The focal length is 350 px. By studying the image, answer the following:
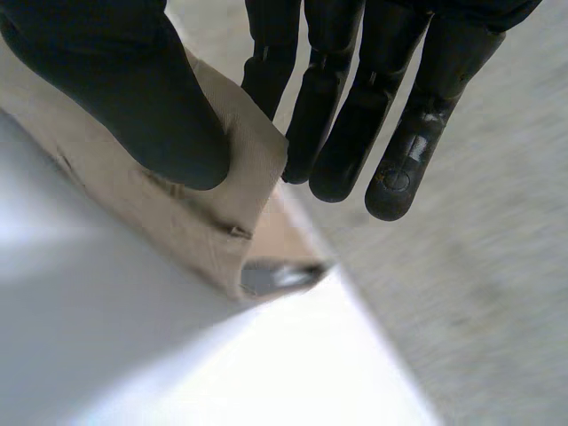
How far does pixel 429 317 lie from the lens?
509mm

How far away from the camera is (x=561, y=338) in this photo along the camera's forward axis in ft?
1.471

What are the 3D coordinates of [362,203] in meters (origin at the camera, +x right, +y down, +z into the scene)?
(0.126, -0.010, 0.540)

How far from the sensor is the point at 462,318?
49.2 centimetres

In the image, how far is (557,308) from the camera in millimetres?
449

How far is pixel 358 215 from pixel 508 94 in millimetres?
257

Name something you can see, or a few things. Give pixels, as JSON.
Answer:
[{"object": "shorts", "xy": [195, 213]}]

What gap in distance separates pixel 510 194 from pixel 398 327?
0.246 m

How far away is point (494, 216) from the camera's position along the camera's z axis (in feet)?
1.550

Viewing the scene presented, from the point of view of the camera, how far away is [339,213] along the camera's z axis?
55.4 centimetres

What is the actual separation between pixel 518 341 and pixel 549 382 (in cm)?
6.0

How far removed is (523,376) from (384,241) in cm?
25.2

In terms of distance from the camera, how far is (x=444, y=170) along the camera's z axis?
0.494 meters

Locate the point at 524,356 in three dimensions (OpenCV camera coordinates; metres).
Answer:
(0.326, 0.196, 0.465)

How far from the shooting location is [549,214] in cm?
44.9
